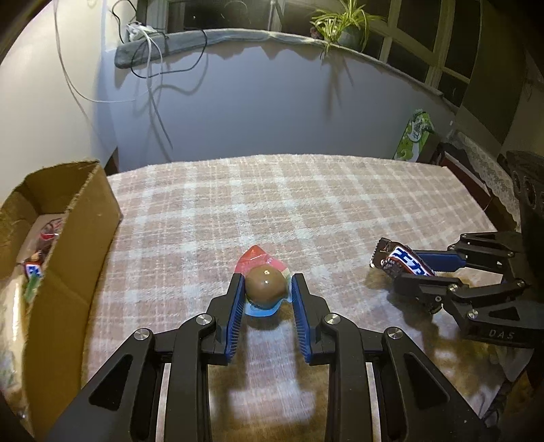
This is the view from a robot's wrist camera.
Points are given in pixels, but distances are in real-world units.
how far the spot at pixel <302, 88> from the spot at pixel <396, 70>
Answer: 0.418 m
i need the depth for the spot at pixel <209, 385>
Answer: 0.094 m
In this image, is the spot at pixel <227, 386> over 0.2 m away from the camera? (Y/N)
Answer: N
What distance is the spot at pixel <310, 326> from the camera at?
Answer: 0.076 m
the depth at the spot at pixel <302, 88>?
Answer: 0.548 m
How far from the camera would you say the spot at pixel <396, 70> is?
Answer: 0.524 m
